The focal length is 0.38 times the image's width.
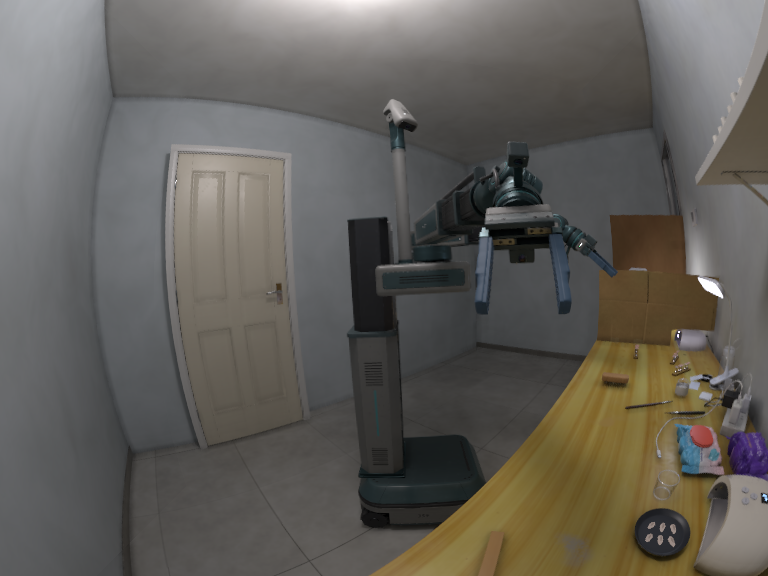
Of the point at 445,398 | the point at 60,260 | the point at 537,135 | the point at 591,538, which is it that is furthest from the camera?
the point at 537,135

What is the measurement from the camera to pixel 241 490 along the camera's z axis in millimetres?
1197

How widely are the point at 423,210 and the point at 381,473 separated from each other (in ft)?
8.64

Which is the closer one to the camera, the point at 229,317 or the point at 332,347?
the point at 229,317

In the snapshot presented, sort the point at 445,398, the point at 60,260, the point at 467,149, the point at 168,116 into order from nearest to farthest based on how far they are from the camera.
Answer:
the point at 60,260 < the point at 168,116 < the point at 445,398 < the point at 467,149

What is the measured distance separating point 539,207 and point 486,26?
1654mm

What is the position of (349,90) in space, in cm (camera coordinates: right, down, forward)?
(-25.8, -147.9, 184.0)

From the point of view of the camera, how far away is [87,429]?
72.3 centimetres

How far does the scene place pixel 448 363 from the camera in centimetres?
326.9

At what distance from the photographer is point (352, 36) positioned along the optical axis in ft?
4.06

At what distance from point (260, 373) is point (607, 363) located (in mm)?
2020

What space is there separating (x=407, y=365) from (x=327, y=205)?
1.77 metres

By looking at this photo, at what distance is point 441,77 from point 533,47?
70.5cm

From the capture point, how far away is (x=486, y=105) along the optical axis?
206.1cm

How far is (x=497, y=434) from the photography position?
5.559 feet

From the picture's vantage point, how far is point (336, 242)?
2.40 metres

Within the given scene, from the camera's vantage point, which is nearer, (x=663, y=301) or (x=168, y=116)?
(x=663, y=301)

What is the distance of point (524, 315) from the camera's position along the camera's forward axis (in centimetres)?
327.7

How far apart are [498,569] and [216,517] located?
1421 mm

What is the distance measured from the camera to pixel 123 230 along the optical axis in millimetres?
1316

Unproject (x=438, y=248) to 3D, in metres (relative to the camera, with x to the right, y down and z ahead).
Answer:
(0.169, -0.123, 0.893)

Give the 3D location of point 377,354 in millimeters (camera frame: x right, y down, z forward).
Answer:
(-23, 239, 1035)
